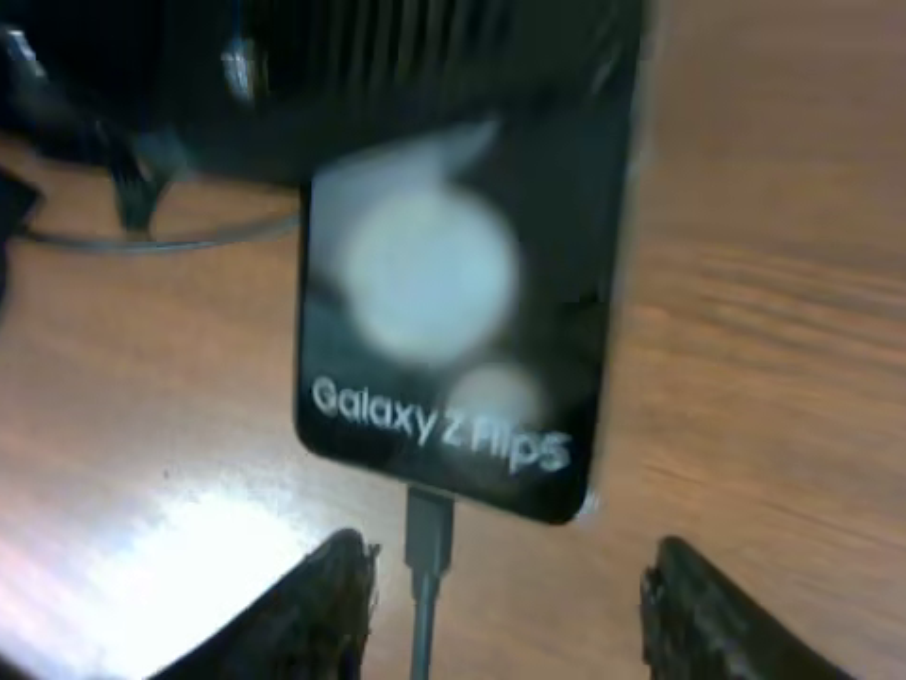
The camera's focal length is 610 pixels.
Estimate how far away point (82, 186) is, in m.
0.463
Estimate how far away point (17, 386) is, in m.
0.452
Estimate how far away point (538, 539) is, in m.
0.294
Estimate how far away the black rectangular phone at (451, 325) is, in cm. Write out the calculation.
True size ~ 7.0 cm
Endpoints: (433, 487), (474, 121)
Apparent size = sqrt((474 - 433)**2 + (487 - 121)**2) = 368 px
Depth = focal length * true size / apparent size = 610 * 7.0 / 368 = 11.6 cm
